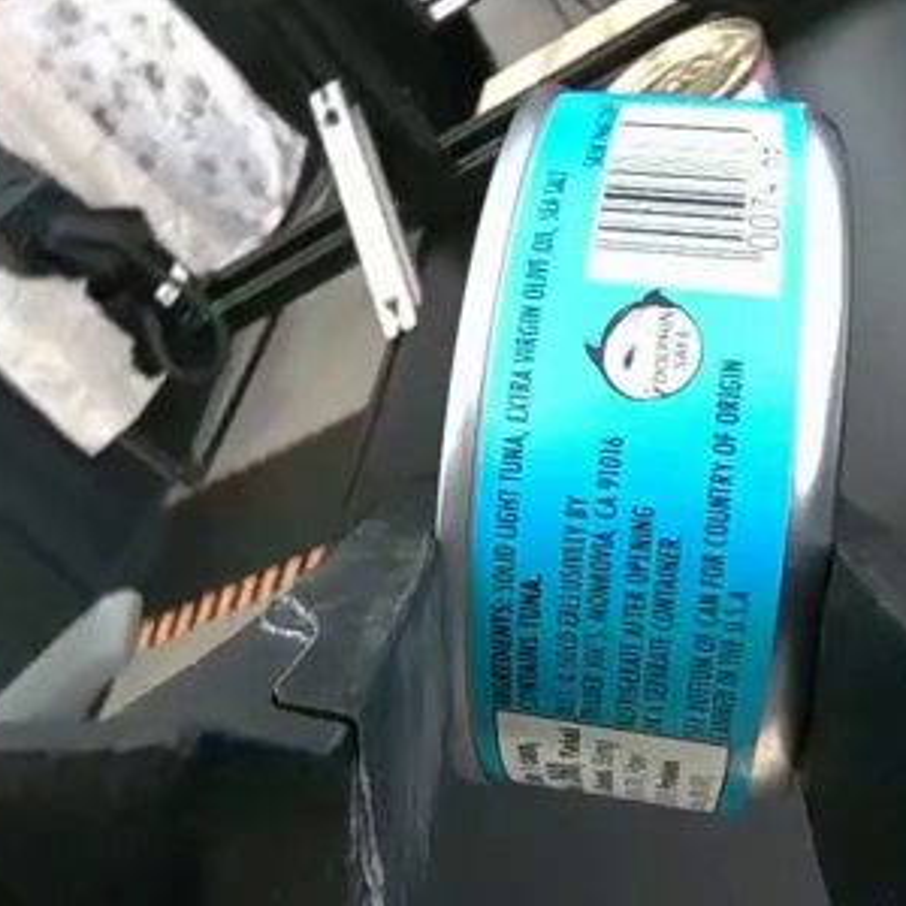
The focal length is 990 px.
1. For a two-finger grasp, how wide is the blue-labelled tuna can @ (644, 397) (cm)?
3.5 cm
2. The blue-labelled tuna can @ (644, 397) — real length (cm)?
7.2 cm
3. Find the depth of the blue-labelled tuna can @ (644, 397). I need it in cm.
8.7 cm
